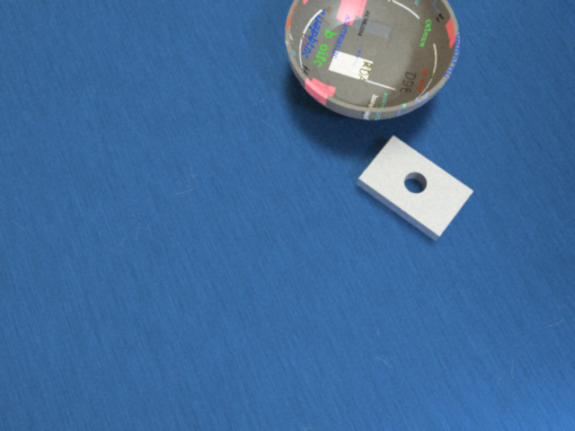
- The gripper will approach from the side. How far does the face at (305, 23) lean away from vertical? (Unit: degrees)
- 37°
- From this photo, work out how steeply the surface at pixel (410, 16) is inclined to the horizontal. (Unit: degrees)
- 44°
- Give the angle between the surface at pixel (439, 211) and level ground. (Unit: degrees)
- 0°
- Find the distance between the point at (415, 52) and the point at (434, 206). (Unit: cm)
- 13 centimetres
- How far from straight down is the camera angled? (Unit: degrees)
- 19°
